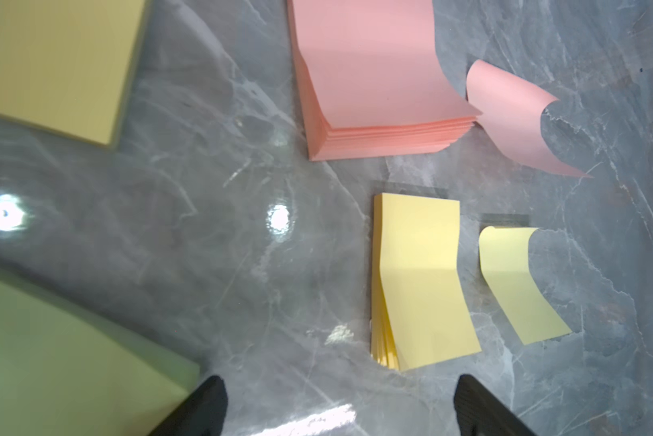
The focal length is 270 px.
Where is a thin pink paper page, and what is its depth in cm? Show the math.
Location: (513, 101)
Edges: (513, 159), (545, 91)
Apparent span = sqrt((545 - 513)^2 + (159 - 91)^2) = 75 px
Actual span ≈ 5.0 cm
Distance = focal length * actual span / apparent span = 270 * 5.0 / 75 = 18.0 cm
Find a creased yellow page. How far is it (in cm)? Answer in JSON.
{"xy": [429, 320], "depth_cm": 13.1}
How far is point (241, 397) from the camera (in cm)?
11.1
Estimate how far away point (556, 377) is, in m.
0.21
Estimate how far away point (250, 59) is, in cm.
10.9
